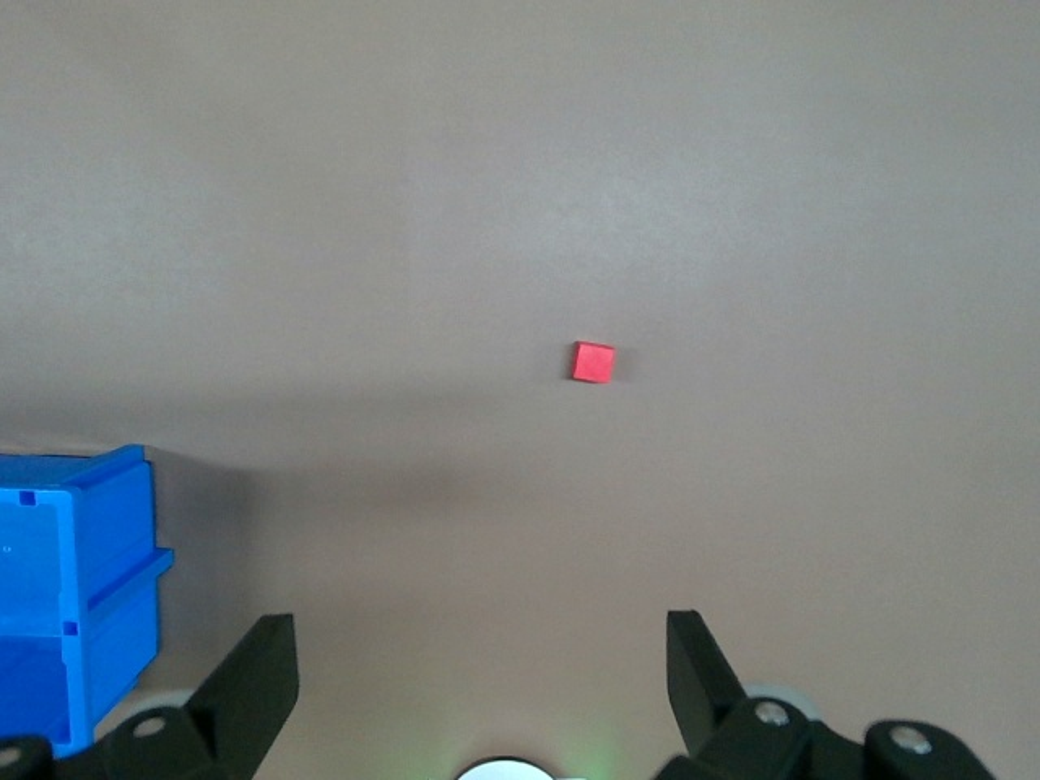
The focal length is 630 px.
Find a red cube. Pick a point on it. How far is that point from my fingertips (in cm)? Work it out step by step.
Where the fingertips would meet: at (482, 621), depth ≈ 16.4 cm
Red cube: at (593, 358), depth ≈ 62.1 cm
Forward = object depth − fingertip depth = 62.1 − 16.4 = 45.7 cm
Right of the fingertips ≈ 8.0 cm
Down from the fingertips ≈ -9.4 cm
Straight-line distance = √(forward² + right² + down²) = √(45.7² + 8.0² + (-9.4)²) = 47.3 cm
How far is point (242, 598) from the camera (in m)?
0.693
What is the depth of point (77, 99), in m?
0.608
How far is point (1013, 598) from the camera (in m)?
0.685
